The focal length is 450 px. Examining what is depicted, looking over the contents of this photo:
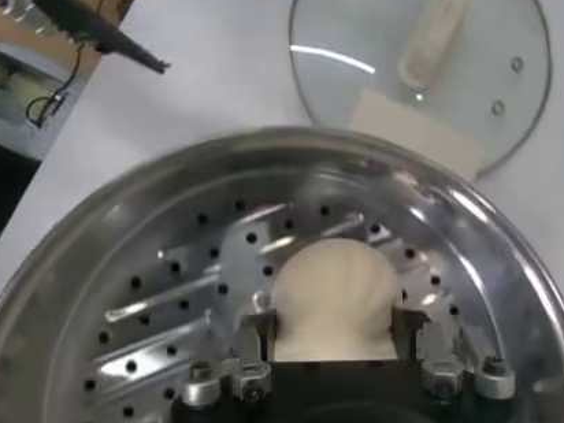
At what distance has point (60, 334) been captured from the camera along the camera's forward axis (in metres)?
0.263

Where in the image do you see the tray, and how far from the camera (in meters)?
(130, 321), 0.279 meters

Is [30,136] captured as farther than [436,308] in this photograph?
Yes

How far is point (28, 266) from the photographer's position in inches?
8.42

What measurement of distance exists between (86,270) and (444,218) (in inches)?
8.02

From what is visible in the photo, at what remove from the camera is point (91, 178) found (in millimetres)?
432

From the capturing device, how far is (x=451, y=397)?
13.6 centimetres

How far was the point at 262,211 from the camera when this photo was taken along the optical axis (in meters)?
0.291

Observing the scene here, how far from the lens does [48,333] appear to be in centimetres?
25.2

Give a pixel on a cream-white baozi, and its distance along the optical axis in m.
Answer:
(334, 285), 0.233 m

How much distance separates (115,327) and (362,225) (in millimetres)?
163

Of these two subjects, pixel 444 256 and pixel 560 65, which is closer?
pixel 444 256

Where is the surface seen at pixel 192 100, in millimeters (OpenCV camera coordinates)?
(-85, -106, 446)

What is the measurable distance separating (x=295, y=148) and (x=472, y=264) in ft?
0.409

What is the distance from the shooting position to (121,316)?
0.914 ft

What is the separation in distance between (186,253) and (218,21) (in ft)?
0.904

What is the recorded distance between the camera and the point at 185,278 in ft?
0.934

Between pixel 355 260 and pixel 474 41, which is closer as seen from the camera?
pixel 355 260

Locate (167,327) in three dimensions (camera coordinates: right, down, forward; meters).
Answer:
(-0.069, 0.071, 0.280)
